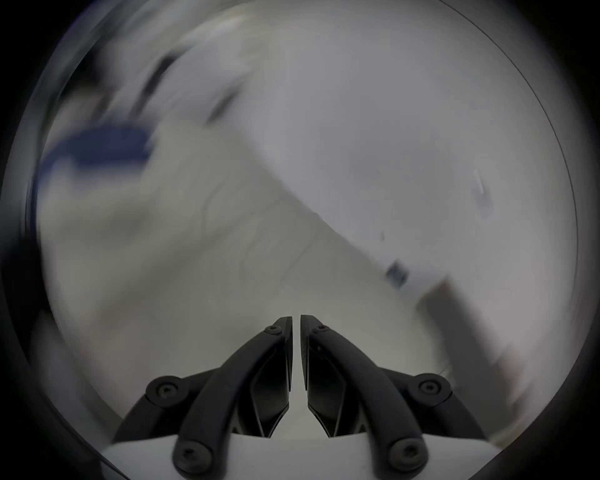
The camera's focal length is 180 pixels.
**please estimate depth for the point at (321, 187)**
about 1.143m

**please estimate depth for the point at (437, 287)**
about 0.971m

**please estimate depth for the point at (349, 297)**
about 0.603m

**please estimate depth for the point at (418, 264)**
about 1.143m

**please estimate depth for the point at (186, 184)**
about 0.544m

